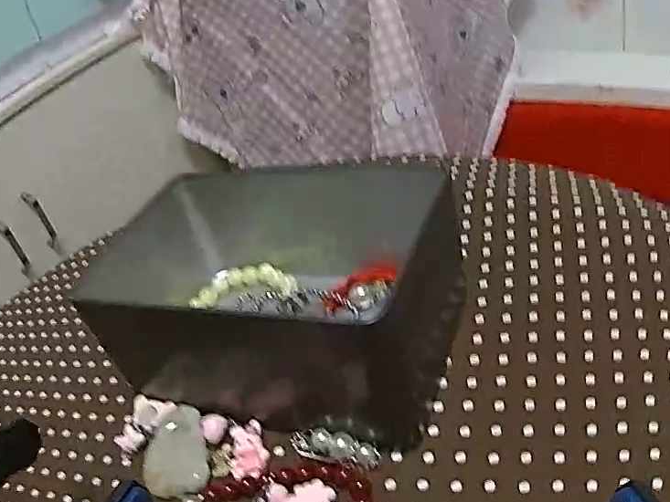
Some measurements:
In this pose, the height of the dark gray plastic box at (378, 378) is 64 millimeters.
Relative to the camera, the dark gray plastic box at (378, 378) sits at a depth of 180 millimeters.
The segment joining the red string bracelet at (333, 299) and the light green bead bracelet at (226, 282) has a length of 67 millimeters.
